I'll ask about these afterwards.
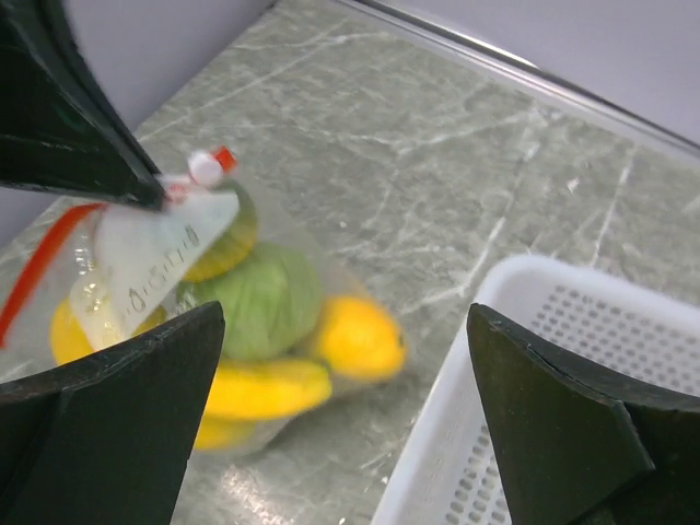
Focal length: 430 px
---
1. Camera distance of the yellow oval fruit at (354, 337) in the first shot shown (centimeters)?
29.5 cm.
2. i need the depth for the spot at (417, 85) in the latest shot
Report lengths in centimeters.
55.0 cm.
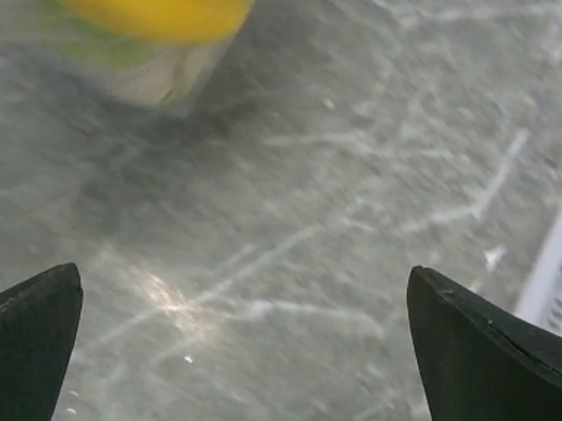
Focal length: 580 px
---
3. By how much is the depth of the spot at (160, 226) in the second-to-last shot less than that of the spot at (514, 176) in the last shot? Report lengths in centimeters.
24.9 cm.
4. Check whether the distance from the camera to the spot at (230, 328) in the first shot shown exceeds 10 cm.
Yes.
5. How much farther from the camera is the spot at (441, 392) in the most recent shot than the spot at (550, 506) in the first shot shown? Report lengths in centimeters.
3.8 cm.
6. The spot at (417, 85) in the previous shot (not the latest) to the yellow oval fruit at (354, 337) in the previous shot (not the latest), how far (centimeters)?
38.5 cm.
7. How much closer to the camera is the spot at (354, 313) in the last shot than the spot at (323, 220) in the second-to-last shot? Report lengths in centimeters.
6.5 cm.
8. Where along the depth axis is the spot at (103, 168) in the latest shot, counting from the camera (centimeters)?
42.4 cm.
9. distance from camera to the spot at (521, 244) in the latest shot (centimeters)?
46.1 cm.
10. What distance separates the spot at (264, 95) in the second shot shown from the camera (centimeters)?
46.9 cm.
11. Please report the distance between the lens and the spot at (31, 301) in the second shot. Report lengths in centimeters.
11.8 cm.
